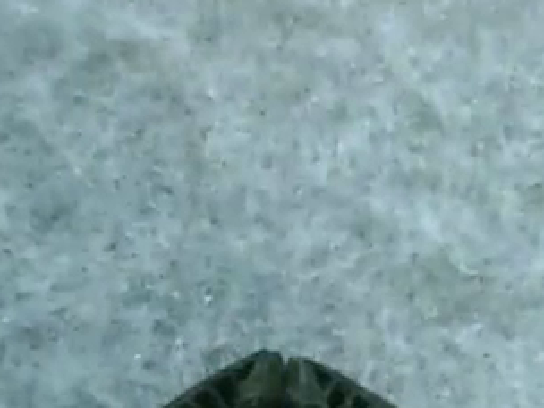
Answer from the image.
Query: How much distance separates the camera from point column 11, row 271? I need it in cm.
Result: about 15.2 centimetres
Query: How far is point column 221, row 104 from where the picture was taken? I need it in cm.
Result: about 14.9 centimetres
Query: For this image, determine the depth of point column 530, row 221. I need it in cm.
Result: about 13.5 centimetres
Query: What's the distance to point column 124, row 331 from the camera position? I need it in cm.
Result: about 14.6 centimetres
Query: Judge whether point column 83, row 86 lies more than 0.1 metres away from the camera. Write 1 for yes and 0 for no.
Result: 1
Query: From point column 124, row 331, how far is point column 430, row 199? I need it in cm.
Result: about 5.9 centimetres
